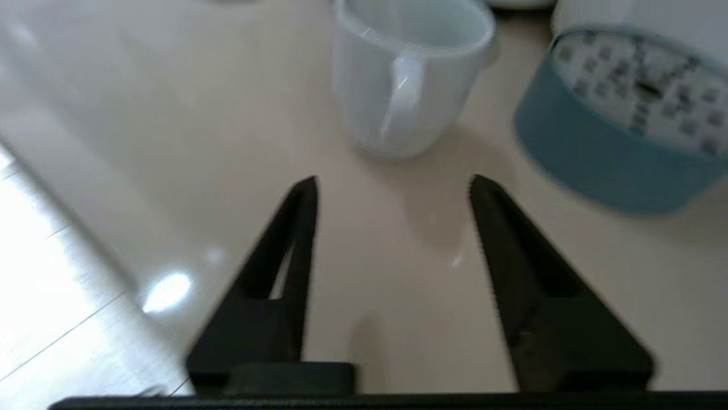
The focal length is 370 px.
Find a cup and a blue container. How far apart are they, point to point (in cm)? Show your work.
Cup: at (388, 107), depth ~ 17.2 cm
Blue container: at (638, 175), depth ~ 19.6 cm
Difference in the image plane ~ 13.9 cm
Depth difference = 19.6 - 17.2 = 2.4 cm
Distance = sqrt(difference in the image plane**2 + depth difference**2) = sqrt(13.9**2 + 2.4**2) = 14.1 cm
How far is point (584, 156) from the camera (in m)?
0.20
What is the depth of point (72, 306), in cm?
16.0
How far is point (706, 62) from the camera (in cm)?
23.2
